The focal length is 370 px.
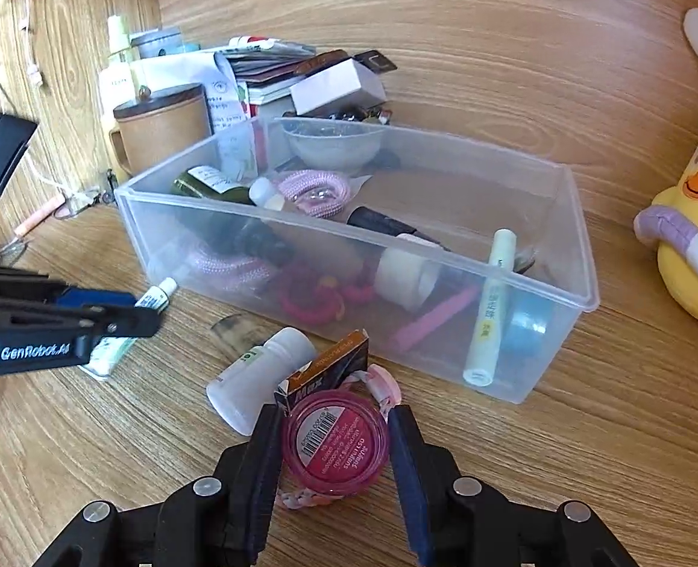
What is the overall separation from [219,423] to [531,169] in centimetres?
25.3

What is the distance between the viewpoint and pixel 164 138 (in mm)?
284

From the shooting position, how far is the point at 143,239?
0.710 feet

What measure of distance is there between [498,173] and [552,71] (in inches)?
5.99

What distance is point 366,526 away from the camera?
12.3 cm

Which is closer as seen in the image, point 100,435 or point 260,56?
point 100,435

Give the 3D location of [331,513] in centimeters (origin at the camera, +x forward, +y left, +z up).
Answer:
(12.7, 0.6, -9.0)

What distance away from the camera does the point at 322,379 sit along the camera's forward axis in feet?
0.503

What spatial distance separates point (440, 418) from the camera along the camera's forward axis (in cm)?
16.2

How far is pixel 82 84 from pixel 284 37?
0.274 meters

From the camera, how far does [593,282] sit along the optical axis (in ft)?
0.404

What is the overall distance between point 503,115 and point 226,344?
0.329 metres

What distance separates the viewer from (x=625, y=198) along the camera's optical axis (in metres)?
0.300

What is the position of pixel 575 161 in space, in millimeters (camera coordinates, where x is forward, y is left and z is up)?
(311, -227, 129)

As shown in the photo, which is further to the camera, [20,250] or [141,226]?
[20,250]

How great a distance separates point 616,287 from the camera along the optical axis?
0.237 metres

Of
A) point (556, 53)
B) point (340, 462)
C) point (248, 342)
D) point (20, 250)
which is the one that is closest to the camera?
point (340, 462)

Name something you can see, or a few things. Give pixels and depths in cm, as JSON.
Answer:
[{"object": "white pill bottle", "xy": [255, 376], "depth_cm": 14.8}, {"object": "round pink jar", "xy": [334, 443], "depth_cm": 11.9}]
